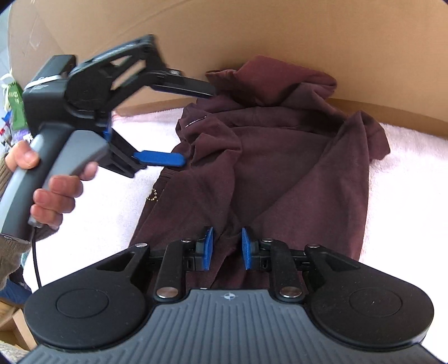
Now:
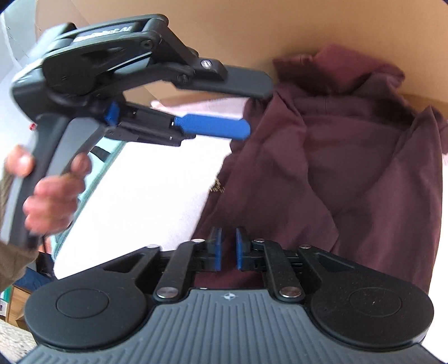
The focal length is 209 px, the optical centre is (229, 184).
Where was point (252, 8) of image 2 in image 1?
[184, 25]
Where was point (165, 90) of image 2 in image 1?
hidden
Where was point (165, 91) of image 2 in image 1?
hidden
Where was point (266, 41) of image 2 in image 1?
[199, 55]
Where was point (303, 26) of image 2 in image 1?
[231, 40]
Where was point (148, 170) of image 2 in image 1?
[96, 179]
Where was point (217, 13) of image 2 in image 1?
[154, 30]
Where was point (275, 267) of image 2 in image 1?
on the gripper
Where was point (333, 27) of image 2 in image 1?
[260, 38]
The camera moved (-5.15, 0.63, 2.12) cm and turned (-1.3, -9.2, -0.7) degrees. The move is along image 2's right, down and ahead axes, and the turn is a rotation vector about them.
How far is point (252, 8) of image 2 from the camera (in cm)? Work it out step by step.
In image 1: (184, 25)
Lens distortion: too large to triangulate
Depth by eye: about 19.3 cm
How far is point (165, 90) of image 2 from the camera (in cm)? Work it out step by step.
In image 1: hidden, so can't triangulate
Depth by eye: about 41.1 cm
